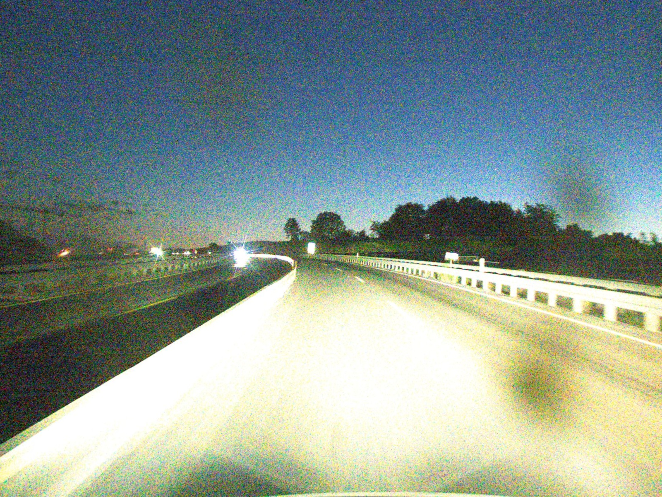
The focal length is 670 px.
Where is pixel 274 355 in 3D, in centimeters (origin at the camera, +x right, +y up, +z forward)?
(-80, -144, 946)

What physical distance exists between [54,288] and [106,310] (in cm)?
637

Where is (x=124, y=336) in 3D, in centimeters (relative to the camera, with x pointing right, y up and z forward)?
(-350, -141, 1152)

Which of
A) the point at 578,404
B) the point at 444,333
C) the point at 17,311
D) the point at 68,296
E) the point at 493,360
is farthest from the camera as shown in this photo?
the point at 68,296

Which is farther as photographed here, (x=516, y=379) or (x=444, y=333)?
(x=444, y=333)

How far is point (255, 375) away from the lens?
319 inches

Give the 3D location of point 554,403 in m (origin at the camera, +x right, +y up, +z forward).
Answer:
(2.26, -1.49, 6.66)

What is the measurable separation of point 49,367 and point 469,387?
5234mm

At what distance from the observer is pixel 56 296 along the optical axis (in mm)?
20207

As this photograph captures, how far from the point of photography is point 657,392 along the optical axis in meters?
7.22

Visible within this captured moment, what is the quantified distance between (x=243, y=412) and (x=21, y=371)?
3585 millimetres

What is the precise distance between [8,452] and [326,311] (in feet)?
41.9

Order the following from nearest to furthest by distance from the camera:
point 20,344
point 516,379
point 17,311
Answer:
1. point 516,379
2. point 20,344
3. point 17,311

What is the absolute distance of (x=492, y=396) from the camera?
6.97 meters

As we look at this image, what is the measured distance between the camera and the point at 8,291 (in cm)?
2080

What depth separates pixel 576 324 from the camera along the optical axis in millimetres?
13764

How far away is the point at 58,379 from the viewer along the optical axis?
7.77 meters

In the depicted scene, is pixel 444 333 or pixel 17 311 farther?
pixel 17 311

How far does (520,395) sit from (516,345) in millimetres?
3664

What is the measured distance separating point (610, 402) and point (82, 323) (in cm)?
1022

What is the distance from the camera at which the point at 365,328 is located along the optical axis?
12872 millimetres

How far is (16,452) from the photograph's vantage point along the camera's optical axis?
3335mm
